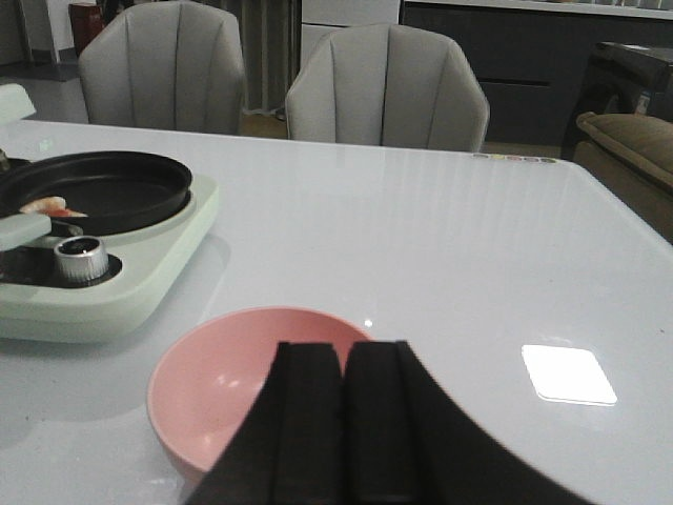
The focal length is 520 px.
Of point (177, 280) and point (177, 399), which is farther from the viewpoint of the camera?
point (177, 280)

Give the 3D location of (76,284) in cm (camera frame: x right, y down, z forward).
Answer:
(-17.7, 3.0, 35.9)

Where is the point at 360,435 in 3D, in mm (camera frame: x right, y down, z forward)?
(4, 31, 83)

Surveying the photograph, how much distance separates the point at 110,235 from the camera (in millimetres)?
424

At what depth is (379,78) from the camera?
1.304 meters

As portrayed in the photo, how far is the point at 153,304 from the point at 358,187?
1.291 feet

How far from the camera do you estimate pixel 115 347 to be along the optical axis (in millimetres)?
394

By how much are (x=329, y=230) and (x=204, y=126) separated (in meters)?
1.100

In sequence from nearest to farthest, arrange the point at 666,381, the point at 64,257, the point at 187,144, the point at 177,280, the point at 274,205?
the point at 64,257 → the point at 666,381 → the point at 177,280 → the point at 274,205 → the point at 187,144

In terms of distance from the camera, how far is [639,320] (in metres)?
0.462

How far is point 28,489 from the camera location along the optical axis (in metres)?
0.285

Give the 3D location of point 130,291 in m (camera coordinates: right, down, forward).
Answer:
(-0.140, 0.036, 0.359)

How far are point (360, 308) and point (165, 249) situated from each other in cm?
17.2

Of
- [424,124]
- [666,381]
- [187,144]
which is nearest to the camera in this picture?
[666,381]

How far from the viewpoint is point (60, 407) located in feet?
1.114

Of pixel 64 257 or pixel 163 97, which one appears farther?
pixel 163 97

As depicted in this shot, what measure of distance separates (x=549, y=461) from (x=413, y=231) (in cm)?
32.0

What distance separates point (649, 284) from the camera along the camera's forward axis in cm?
52.2

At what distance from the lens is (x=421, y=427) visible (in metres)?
0.080

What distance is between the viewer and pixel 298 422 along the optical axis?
8.4cm

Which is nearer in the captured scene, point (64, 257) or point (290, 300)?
point (64, 257)

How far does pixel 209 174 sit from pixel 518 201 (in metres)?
0.431

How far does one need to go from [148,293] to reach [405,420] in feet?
1.055
